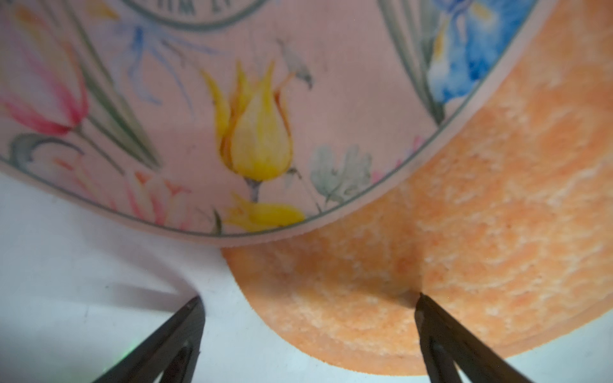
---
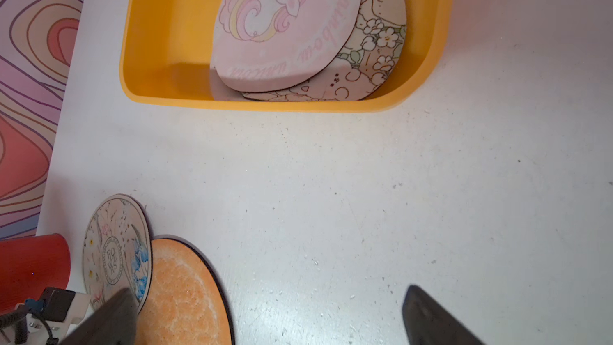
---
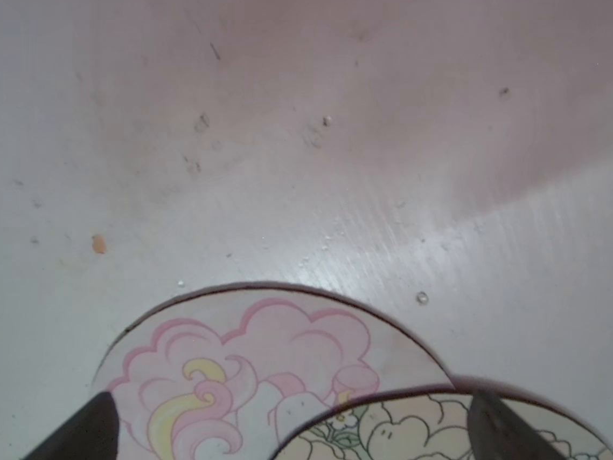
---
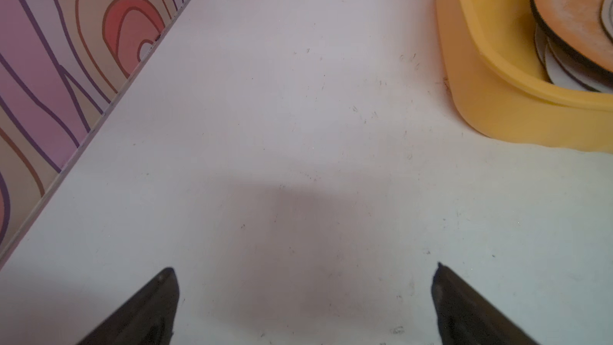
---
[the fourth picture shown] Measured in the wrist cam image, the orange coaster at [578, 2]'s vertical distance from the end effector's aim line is 3.4 in up.
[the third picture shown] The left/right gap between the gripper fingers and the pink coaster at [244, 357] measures 1.0 in to the left.
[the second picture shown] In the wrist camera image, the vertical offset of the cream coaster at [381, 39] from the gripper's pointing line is 2.2 in up.
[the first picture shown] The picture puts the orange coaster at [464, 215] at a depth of 3.2 in.
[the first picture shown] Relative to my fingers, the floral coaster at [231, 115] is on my left.
